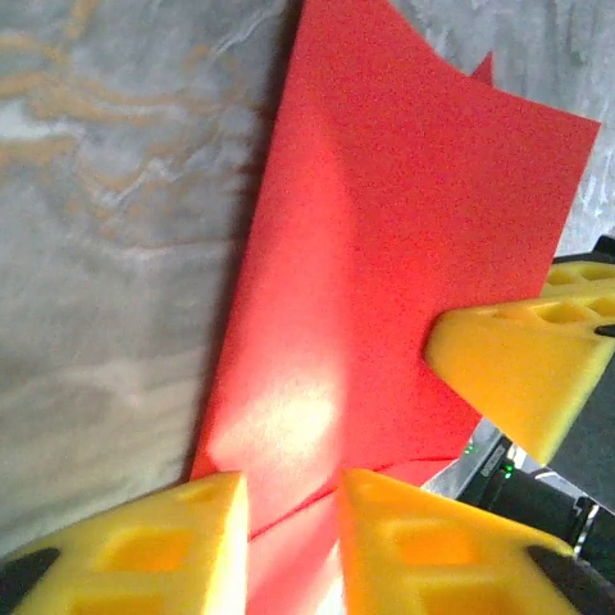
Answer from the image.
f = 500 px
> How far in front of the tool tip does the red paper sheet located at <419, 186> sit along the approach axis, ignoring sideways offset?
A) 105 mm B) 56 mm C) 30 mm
C
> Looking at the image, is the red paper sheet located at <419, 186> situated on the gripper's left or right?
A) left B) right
B
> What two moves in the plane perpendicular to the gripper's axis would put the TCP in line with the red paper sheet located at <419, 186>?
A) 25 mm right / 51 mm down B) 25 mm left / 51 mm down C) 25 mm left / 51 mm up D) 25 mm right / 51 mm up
D
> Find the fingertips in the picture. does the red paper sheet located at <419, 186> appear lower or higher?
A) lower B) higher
B
